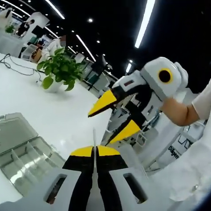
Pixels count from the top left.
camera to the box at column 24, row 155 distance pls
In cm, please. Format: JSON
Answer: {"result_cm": 14.5}
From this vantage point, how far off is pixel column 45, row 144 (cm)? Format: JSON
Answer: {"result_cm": 19.9}
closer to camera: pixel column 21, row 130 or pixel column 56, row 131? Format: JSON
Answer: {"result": "pixel column 21, row 130"}
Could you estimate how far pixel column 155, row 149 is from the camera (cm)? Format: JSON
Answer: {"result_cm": 159.9}
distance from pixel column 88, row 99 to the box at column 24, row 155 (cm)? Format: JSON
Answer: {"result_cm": 104.3}
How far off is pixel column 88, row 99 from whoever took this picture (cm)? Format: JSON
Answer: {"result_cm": 116.7}
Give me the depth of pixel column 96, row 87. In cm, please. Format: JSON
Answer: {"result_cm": 588.5}
